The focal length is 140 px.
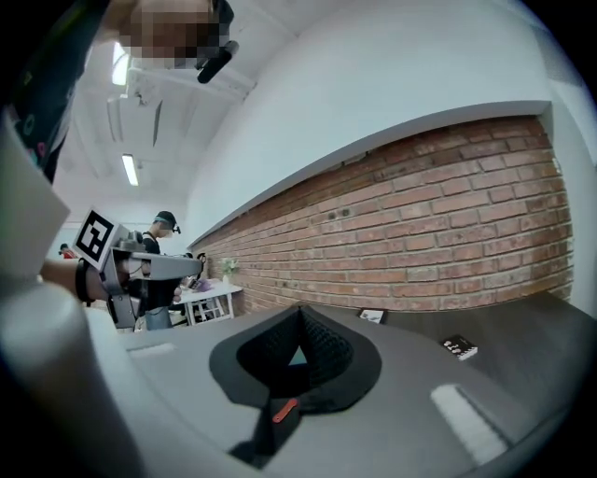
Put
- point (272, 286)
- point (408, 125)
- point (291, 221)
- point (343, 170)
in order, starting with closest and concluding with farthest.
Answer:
point (408, 125) → point (343, 170) → point (291, 221) → point (272, 286)

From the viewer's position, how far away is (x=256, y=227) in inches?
41.62

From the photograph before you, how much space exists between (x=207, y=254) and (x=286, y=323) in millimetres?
2531

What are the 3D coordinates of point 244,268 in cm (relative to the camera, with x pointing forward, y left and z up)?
(119.1, 50.0, -27.7)

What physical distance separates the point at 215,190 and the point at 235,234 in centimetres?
58.4

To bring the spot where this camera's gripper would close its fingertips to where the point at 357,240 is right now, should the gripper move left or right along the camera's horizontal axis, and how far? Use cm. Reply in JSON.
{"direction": "right", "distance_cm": 24.7}

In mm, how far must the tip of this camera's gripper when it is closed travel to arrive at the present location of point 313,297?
666

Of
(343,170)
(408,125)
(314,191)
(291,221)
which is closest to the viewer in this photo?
(408,125)

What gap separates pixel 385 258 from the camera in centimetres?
49.6

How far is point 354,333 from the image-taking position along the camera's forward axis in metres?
0.065

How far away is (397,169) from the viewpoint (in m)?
0.452

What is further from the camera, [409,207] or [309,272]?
[309,272]

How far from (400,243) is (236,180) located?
1165 mm

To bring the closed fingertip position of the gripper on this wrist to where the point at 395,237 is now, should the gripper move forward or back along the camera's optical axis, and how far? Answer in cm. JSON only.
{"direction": "forward", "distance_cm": 36.6}

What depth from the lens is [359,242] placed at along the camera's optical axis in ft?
1.854

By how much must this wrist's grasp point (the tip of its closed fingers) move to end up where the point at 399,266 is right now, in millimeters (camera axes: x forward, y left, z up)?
(353, -377, -56)

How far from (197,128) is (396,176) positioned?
2.767m

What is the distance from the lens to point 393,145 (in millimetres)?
450

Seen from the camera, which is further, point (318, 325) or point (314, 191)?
point (314, 191)

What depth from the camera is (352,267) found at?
0.585 metres

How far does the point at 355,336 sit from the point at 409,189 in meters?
0.574

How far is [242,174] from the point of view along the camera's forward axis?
0.963 meters

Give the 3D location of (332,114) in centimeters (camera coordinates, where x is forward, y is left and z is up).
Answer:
(47.5, -13.3, 52.0)

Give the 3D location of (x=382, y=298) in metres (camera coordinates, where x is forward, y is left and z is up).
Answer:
(0.494, -0.329, -0.245)

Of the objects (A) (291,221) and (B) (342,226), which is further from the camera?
(A) (291,221)

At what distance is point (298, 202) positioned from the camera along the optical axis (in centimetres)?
78.7

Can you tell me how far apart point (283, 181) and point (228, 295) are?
1057 mm
